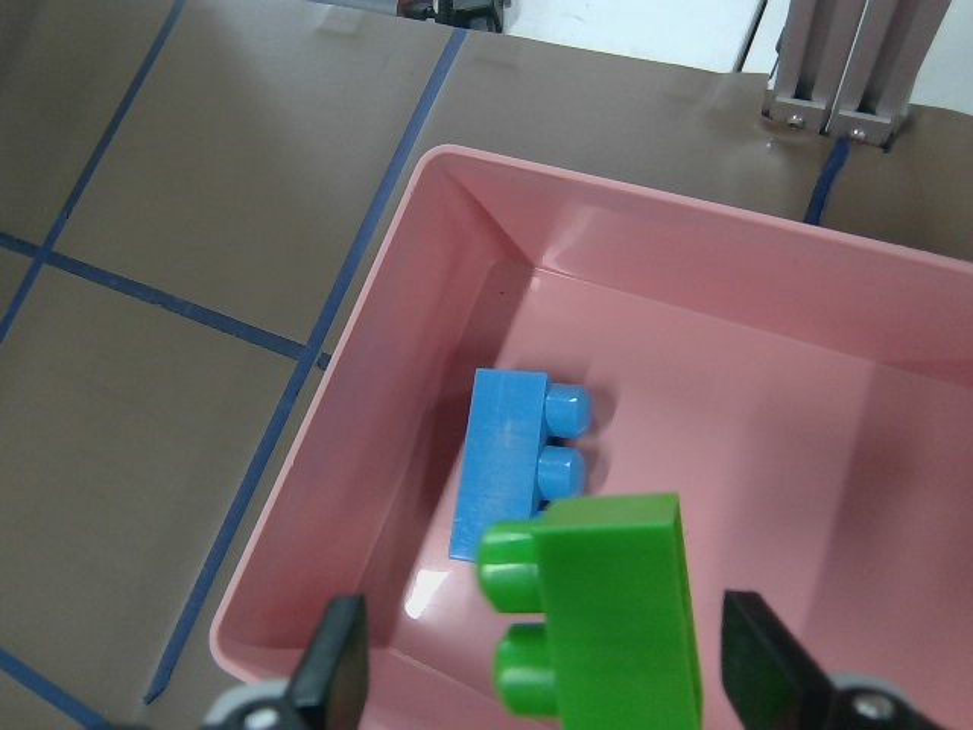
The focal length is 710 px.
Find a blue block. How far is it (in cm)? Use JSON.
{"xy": [514, 470], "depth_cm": 34.2}
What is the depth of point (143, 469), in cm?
43.7
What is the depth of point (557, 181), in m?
0.302
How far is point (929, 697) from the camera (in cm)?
30.2
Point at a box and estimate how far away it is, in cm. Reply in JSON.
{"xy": [776, 368], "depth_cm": 35.2}
